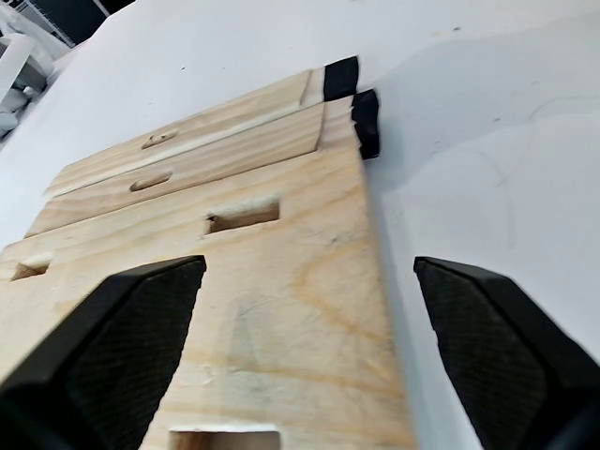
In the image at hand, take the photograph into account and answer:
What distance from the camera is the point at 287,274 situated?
105 millimetres

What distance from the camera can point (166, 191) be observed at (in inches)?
6.57

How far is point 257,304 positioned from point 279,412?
0.04 meters

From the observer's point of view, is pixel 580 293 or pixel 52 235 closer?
pixel 580 293

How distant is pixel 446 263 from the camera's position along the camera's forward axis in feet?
0.27

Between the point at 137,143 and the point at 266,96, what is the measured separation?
10.9 centimetres

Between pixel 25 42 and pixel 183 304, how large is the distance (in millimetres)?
634

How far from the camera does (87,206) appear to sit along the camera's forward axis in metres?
0.18

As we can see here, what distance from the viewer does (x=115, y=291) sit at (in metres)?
0.06

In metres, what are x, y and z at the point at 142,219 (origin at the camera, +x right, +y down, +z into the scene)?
(-0.087, -0.013, 0.151)

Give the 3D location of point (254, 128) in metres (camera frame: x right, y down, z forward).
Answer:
(-0.031, -0.070, 0.170)

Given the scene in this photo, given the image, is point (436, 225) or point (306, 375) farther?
point (436, 225)

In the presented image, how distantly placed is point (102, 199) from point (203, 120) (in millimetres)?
84

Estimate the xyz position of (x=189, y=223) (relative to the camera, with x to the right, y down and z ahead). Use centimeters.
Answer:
(-5.7, -1.0, 13.8)

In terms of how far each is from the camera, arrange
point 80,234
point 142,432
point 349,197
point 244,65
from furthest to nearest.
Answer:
point 244,65 > point 80,234 > point 349,197 > point 142,432

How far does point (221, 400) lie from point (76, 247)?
130 millimetres

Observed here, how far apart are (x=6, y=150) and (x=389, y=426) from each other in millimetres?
575

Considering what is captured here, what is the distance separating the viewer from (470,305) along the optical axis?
0.07 m

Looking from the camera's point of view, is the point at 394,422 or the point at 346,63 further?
the point at 346,63

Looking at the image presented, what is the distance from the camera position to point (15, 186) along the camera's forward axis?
0.31 meters

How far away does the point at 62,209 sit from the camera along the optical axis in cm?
19.4

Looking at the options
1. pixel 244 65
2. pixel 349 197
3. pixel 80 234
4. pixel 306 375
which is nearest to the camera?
pixel 306 375

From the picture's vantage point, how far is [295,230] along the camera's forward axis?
0.11 m
